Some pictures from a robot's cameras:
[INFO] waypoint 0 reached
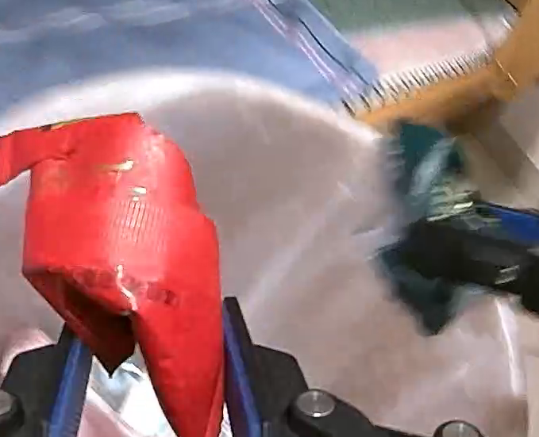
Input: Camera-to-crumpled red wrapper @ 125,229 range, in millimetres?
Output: 79 millimetres, roughly.
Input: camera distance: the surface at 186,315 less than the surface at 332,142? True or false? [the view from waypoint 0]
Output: true
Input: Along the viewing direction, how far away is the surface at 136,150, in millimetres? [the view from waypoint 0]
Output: That's 85 millimetres.
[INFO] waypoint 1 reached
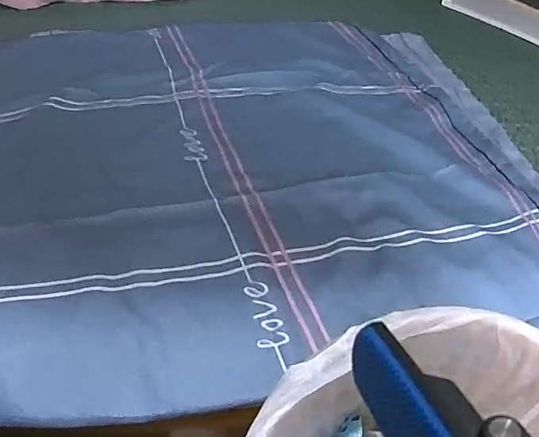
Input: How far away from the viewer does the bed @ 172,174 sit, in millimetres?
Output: Somewhere near 527 millimetres.
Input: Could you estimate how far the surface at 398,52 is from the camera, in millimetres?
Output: Close to 857 millimetres.
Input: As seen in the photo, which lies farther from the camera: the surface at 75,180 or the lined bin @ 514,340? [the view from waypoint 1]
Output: Farther: the surface at 75,180
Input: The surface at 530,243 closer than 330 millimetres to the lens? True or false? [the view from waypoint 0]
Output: true
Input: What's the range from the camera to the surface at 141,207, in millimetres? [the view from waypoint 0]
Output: Roughly 81 millimetres.
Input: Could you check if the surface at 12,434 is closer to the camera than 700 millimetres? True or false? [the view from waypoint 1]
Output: true
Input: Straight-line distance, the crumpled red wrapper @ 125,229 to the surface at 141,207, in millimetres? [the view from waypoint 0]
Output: Just about 5 millimetres.
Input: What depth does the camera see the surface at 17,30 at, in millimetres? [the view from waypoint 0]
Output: Close to 289 millimetres.
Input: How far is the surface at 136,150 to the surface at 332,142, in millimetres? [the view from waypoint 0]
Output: Just about 172 millimetres.
